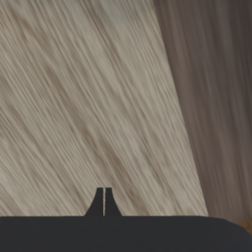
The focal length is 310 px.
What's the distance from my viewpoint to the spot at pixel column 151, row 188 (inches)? 9.5 in
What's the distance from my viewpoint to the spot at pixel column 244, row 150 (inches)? 9.0 in
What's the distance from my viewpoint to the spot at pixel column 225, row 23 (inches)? 7.6 in
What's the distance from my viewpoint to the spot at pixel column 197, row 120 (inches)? 8.6 in
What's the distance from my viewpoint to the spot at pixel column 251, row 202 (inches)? 9.8 in
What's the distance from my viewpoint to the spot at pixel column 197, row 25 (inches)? 7.6 in
